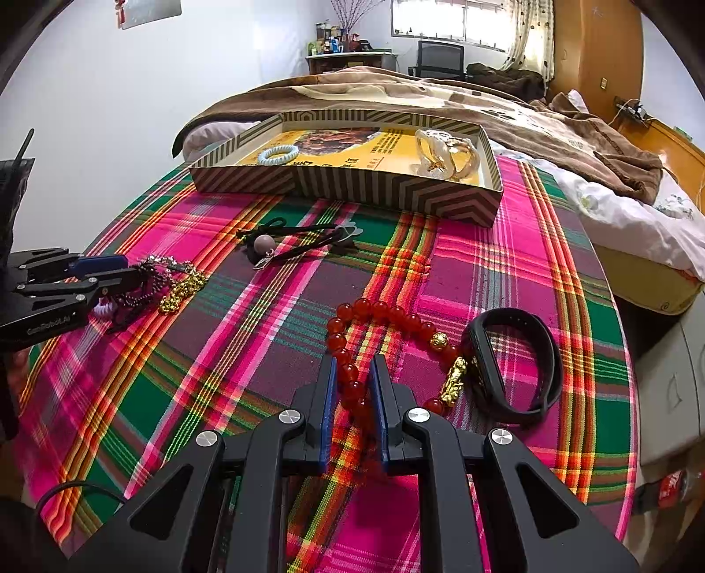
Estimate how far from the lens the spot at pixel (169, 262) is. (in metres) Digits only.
0.188
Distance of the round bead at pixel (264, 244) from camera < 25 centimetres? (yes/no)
yes
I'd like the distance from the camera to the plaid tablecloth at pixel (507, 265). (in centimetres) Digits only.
17.2
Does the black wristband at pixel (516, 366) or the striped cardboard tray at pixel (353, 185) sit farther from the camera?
striped cardboard tray
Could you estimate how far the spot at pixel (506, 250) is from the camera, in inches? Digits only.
7.2
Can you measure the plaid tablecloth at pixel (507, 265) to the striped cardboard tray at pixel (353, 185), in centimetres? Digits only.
13.7
